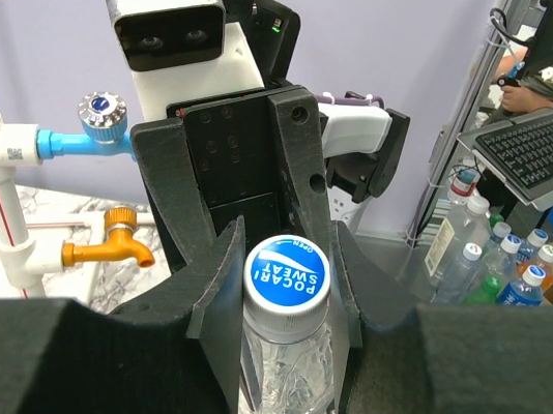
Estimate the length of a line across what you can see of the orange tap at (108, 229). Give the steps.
Real size ≈ 6.3 cm
Endpoints: (108, 210), (108, 260)
Size in pixels = 260 - 210 = 50 px
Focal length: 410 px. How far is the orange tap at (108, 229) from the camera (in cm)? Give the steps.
Distance from the camera = focal length · real size / size in pixels = 410 · 6.3 / 50 = 51.7 cm
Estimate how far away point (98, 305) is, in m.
0.736
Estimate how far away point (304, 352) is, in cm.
14.9
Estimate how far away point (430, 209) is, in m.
0.986
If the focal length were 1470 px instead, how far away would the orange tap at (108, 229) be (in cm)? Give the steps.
Distance from the camera = focal length · real size / size in pixels = 1470 · 6.3 / 50 = 185.2 cm
